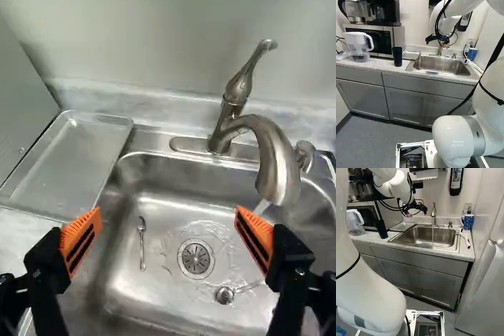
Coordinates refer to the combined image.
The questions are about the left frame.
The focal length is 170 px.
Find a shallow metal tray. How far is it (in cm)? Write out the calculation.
Location: (64, 168)
Opposite edges: (33, 215), (109, 114)
Span in pixels = √((109 − 33)² + (215 − 114)²) = 126 px
True span ≈ 32.5 cm
Depth = focal length × true span ÷ span in pixels = 170 × 32.5 ÷ 126 = 43.8 cm
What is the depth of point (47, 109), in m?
0.473
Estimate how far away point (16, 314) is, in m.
0.101
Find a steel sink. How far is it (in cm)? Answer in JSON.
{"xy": [160, 301], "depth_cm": 46.6}
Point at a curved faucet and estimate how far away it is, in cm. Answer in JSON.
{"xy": [274, 154], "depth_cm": 21.0}
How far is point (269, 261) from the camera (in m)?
0.120
